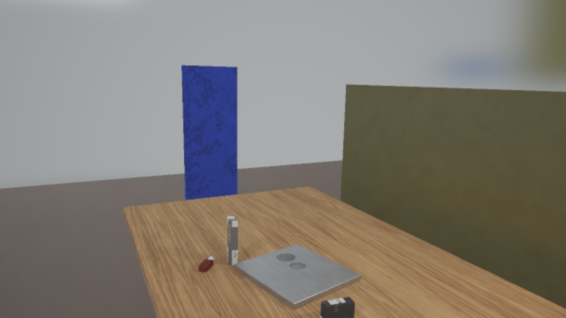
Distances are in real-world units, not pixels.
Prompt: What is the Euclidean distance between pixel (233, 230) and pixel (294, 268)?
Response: 14 cm

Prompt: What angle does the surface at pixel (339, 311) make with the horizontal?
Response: 90 deg

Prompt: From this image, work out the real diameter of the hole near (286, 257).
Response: 4 cm

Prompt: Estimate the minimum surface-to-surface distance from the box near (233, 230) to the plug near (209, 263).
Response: 3 cm

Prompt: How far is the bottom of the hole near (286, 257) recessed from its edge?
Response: 1 cm

